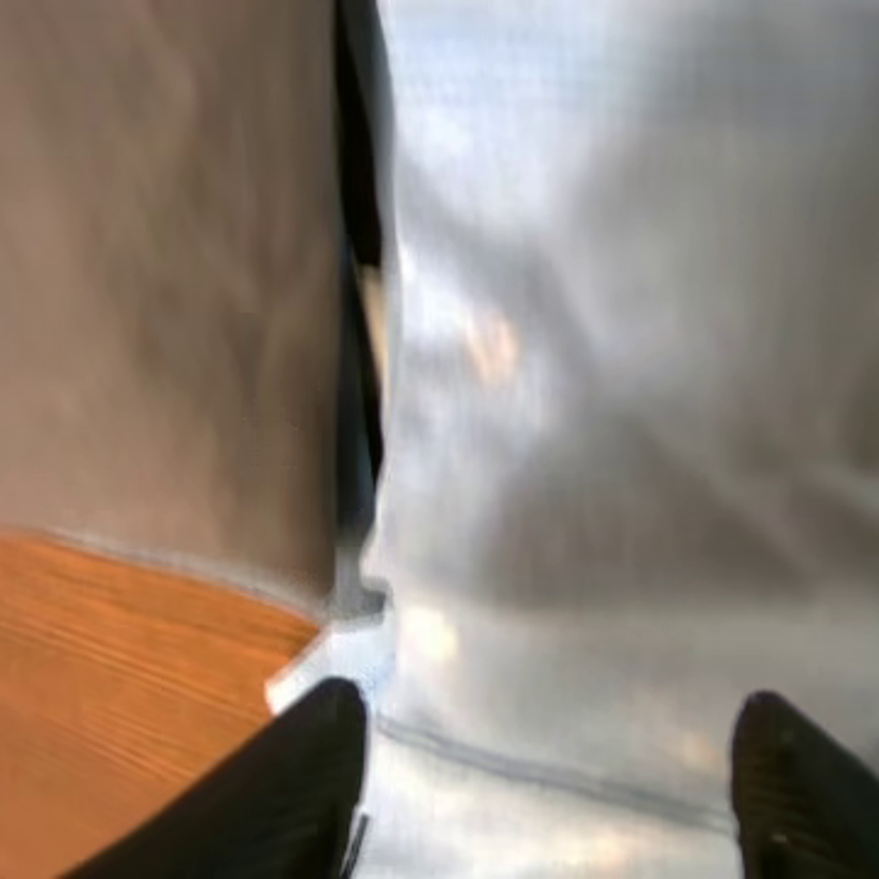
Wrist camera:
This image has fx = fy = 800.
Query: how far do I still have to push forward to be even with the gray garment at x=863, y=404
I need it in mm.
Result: About 39 millimeters.
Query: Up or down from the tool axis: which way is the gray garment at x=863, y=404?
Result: Up.
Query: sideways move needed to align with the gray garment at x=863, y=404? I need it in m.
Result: Right by 0.047 meters.
